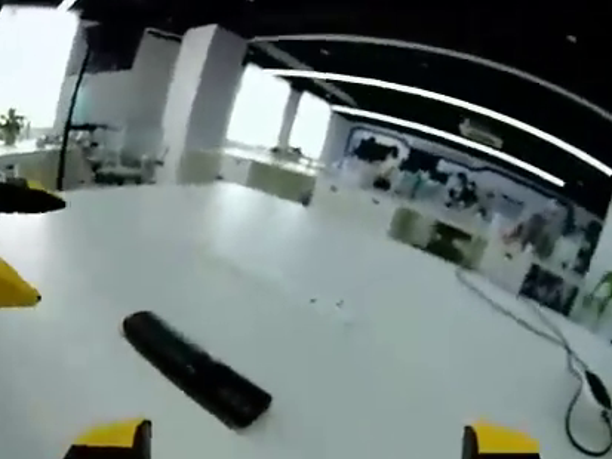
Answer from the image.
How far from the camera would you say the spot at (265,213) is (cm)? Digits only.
79.9
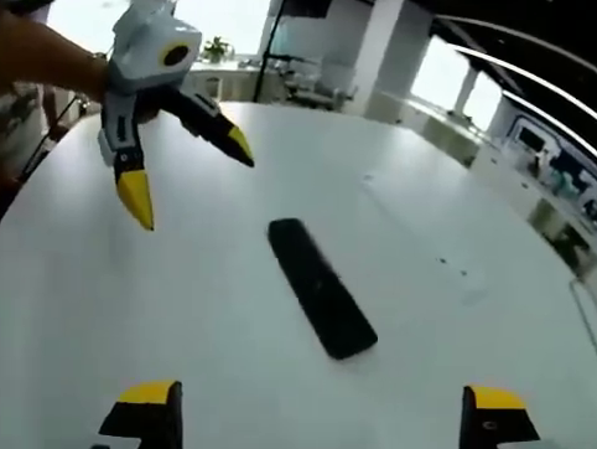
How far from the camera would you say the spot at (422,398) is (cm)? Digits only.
15.0
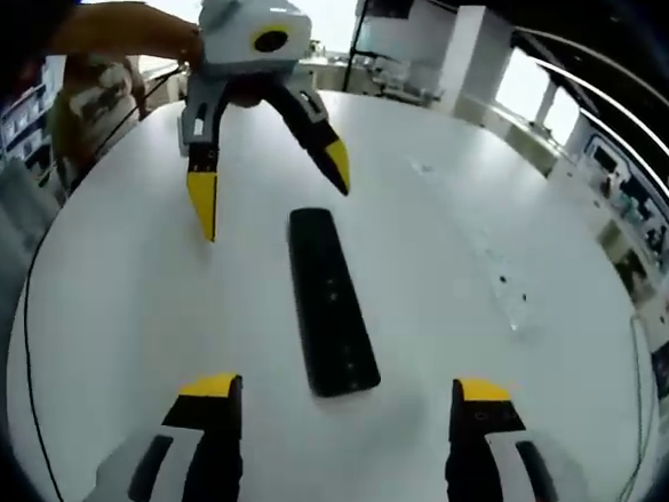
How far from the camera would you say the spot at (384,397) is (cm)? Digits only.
12.6
